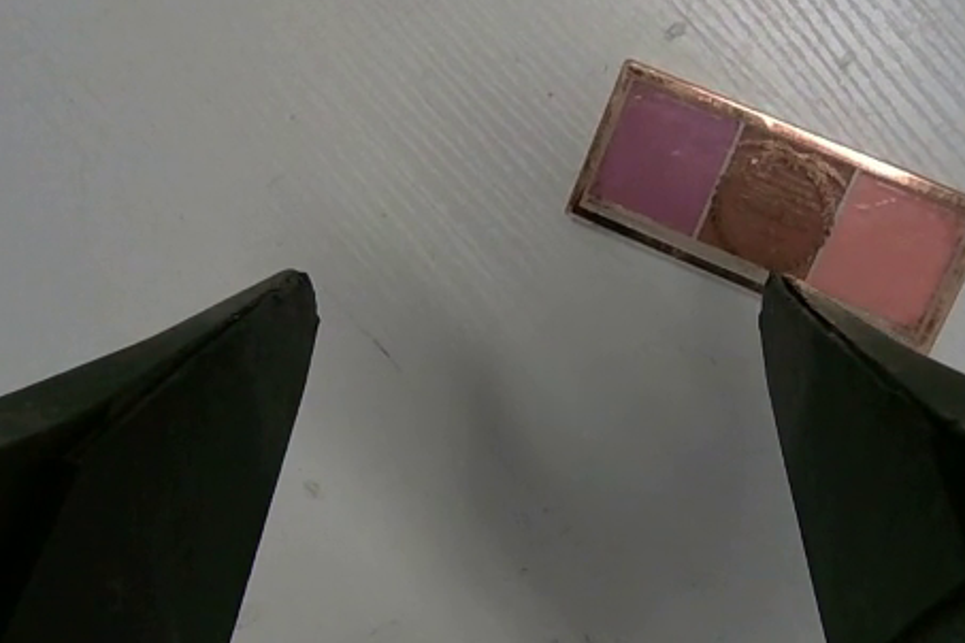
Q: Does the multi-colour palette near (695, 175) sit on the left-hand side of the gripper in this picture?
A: No.
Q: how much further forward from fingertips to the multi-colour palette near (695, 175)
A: Looks like 71 mm.
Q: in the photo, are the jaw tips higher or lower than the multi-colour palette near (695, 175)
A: The jaw tips are lower in the photo.
